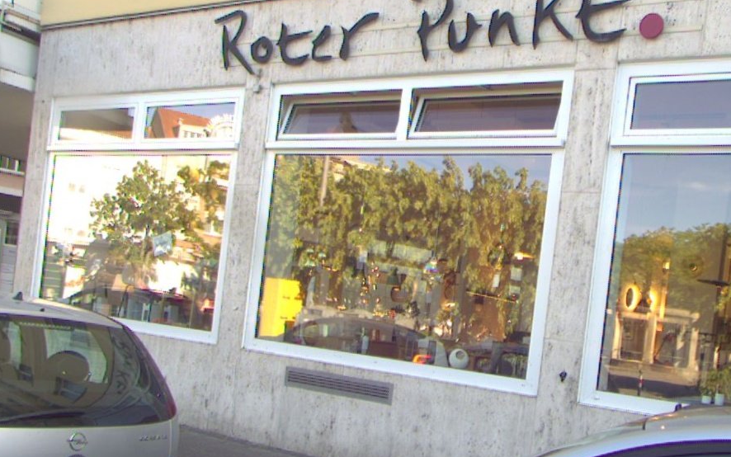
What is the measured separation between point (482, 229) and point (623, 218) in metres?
5.66

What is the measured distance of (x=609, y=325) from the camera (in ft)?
20.7

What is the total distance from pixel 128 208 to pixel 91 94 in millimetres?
1843

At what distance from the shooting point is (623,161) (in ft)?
20.7

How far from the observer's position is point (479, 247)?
1221cm

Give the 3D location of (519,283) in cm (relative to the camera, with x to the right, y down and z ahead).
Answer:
(526, 178, 2735)

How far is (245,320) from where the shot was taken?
8.38 m

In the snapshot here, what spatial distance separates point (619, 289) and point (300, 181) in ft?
12.4

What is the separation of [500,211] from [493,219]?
264 mm

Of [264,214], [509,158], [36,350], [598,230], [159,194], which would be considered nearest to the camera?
[36,350]

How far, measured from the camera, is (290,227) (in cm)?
876

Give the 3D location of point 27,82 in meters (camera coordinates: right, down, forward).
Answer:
(-4.20, -1.72, 10.93)

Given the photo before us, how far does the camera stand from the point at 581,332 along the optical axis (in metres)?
6.26

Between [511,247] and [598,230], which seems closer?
[598,230]

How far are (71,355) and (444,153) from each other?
13.5 ft

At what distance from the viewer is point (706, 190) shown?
36.4 feet

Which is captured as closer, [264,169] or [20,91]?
[264,169]

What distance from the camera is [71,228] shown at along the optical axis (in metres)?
10.9

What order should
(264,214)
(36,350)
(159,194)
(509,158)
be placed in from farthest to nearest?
(159,194)
(264,214)
(509,158)
(36,350)

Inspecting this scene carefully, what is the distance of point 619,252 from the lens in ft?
21.4

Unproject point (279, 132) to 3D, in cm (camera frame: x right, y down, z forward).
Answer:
(-84, -91, 851)

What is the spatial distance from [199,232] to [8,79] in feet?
19.2

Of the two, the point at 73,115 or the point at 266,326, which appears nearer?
the point at 266,326
